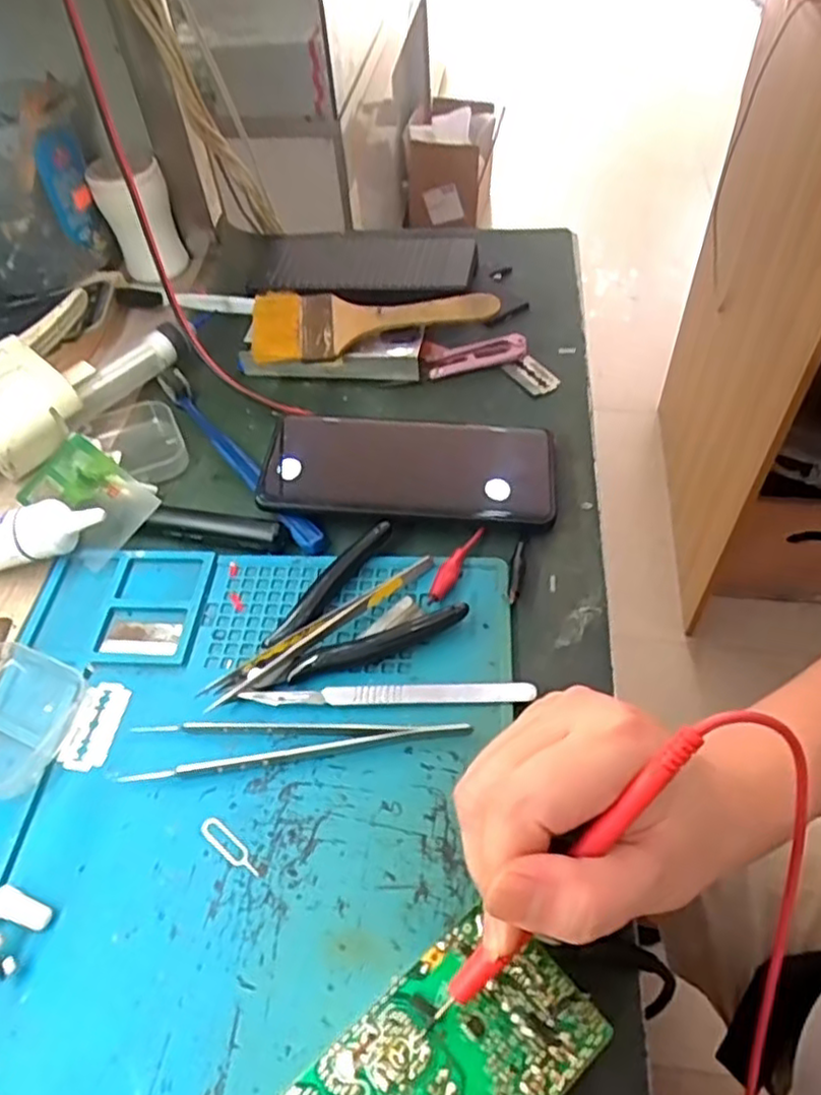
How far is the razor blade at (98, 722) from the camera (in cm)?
32.8
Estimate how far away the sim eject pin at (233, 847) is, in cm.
29.0
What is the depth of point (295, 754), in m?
0.305
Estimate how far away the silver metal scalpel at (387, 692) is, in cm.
32.4
